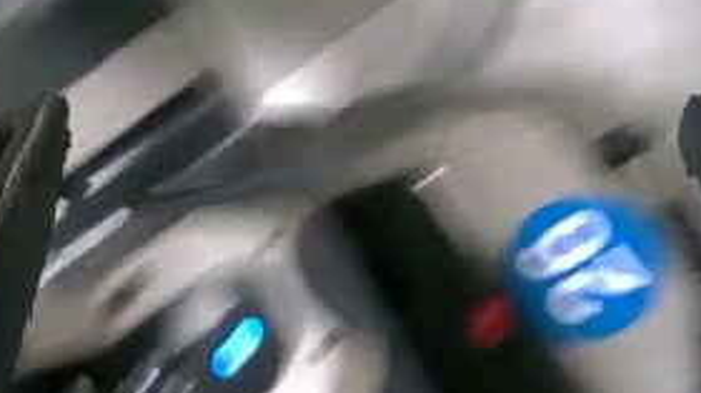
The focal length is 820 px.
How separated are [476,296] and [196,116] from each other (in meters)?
0.247

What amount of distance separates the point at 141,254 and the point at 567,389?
284mm

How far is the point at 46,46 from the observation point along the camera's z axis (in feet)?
1.550

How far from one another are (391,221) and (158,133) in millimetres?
237

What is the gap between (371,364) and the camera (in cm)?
37.2

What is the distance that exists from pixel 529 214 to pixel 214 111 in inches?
9.83

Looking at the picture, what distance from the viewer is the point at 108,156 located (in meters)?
0.425

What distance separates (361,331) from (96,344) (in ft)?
0.447

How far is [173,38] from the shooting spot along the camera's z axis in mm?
433

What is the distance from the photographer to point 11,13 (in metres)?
0.484

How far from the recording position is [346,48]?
0.938 meters

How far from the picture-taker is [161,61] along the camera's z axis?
1.408ft

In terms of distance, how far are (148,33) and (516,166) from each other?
281mm

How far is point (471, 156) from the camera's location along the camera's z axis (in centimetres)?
60.2

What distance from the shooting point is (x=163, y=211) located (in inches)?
16.47

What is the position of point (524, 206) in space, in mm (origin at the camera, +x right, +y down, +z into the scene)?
(120, 6, 576)

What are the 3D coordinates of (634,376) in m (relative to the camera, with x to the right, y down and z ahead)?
(0.172, 0.110, 0.512)

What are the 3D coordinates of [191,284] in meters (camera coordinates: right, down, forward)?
(-0.080, 0.043, 0.402)
